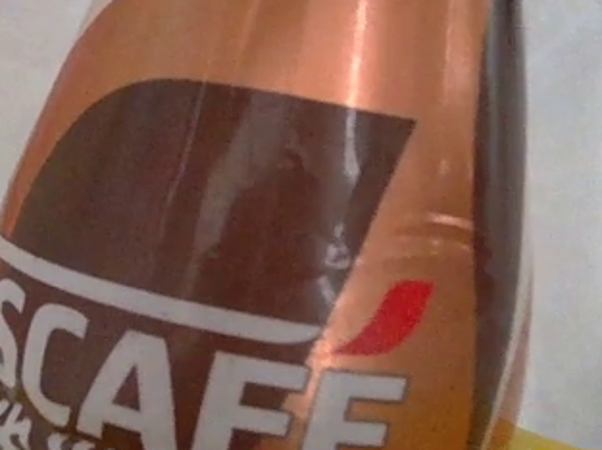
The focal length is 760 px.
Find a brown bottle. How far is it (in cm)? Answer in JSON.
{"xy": [249, 358], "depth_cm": 5.5}
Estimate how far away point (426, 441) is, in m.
0.058
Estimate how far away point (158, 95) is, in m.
0.060
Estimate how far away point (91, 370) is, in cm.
5.8
